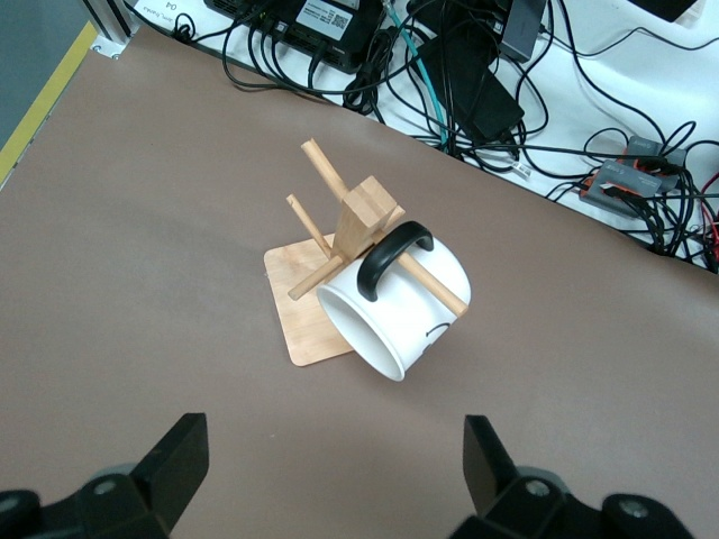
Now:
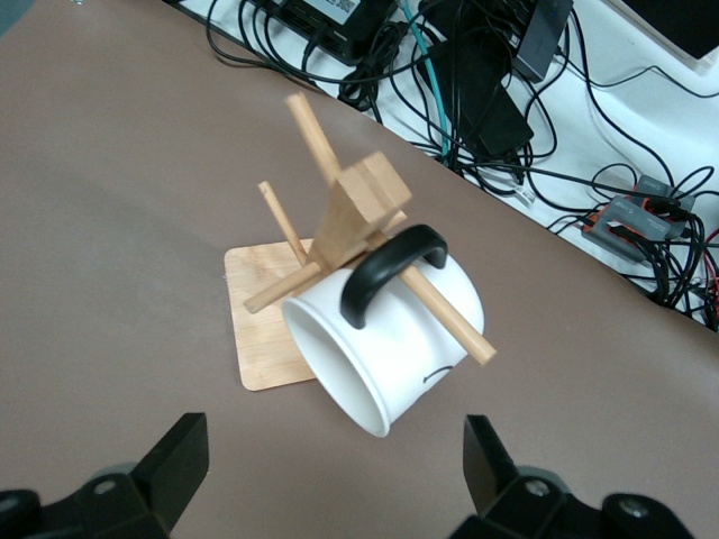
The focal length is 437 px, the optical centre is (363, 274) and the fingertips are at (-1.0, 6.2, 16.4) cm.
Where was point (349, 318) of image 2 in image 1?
[365, 295]
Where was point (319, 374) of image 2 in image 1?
[350, 340]
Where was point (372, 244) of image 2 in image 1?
[375, 239]
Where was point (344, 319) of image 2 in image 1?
[362, 296]
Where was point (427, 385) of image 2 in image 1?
[430, 339]
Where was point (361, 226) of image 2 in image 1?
[364, 230]
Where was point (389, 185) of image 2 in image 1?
[380, 199]
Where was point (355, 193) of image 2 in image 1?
[357, 208]
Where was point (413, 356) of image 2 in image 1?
[416, 318]
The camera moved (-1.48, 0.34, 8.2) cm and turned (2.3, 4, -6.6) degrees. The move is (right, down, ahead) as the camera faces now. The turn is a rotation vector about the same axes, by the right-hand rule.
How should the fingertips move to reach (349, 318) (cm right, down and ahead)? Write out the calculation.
Match in image 1: (365, 295)
Lens distortion: small
Corrected for the turn = (365, 295) rotated by (-2.3, -4, 6.6) degrees = (331, 311)
Parallax in x = 331 - 349 = -18 px
Pixels from centre = 331 - 363 = -32 px
Depth = (focal length × move right - pixels from centre × move ahead) / parallax = (437 × (-1.48) - (-32) × 8.2) / (-18) = (-646.76 - (-262.4)) / (-18) = -384.36 / (-18) = 21.4 cm
Right of the camera = (x - centre x) × depth / focal length = (349 - 363) × 21.4 / 437 = -0.7 cm
Down from the camera = (y - centre y) × depth / focal length = (318 - 274) × 21.4 / 437 = 2.2 cm
From the fingertips = (right, down, depth) - fingertips = (-0.7, 2.2, 21.4) - (-1.0, 6.2, 16.4) = (0.3, -4.0, 5.0) cm
Between the fingers? no
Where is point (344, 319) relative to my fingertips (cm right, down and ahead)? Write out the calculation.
Match in image 1: (362, 296)
Lens distortion: small
Corrected for the turn = (362, 296) rotated by (-2.3, -4, 6.6) degrees = (328, 312)
Parallax in x = 328 - 344 = -16 px
Pixels from centre = 328 - 363 = -35 px
Depth = (focal length × move right - pixels from centre × move ahead) / parallax = (437 × (-1.48) - (-35) × 8.2) / (-16) = (-646.76 - (-287)) / (-16) = -359.76 / (-16) = 22.5 cm
Right of the camera = (x - centre x) × depth / focal length = (344 - 363) × 22.5 / 437 = -1.0 cm
Down from the camera = (y - centre y) × depth / focal length = (319 - 274) × 22.5 / 437 = 2.3 cm
From the fingertips = (right, down, depth) - fingertips = (-1.0, 2.3, 22.5) - (-1.0, 6.2, 16.4) = (0.0, -3.9, 6.1) cm
Between the fingers? no
